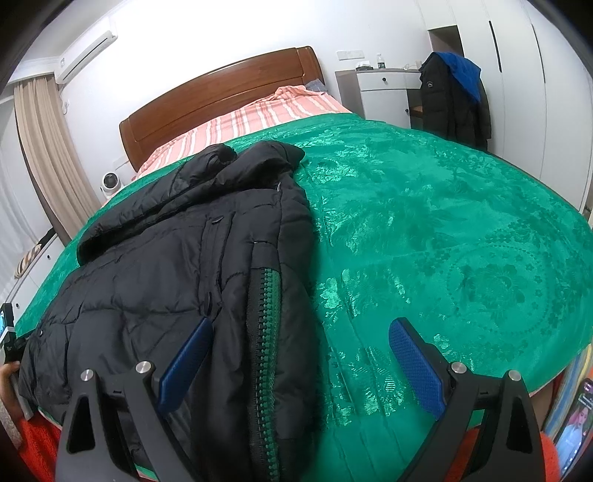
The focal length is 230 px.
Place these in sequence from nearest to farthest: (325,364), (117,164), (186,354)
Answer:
(186,354) < (325,364) < (117,164)

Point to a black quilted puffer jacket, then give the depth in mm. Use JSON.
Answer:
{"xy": [167, 260], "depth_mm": 177}

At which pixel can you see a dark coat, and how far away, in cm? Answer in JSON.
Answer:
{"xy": [452, 100], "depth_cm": 98.9}

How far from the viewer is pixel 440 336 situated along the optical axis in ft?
0.389

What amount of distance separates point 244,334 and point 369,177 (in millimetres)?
286

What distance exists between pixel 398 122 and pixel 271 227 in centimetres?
180.5

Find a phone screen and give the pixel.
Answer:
[575, 423]

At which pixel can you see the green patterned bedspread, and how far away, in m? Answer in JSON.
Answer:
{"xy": [426, 223], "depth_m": 0.204}

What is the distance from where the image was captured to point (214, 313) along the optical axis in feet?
0.412

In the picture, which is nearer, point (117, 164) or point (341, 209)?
point (341, 209)

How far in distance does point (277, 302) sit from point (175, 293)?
89 mm

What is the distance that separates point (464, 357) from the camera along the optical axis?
0.102 metres

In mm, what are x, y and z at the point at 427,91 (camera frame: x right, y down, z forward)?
(856, -1089, 1052)

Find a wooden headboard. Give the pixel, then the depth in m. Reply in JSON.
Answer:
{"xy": [222, 96], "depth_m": 1.426}

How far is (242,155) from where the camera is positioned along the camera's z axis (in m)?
0.304

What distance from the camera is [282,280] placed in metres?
0.136

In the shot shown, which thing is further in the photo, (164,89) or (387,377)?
(164,89)

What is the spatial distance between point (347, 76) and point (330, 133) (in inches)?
54.41

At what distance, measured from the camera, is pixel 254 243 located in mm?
152

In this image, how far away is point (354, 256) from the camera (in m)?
0.194

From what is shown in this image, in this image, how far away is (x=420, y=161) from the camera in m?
0.309

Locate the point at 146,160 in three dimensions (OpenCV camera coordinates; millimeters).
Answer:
(-1399, -852, 1595)
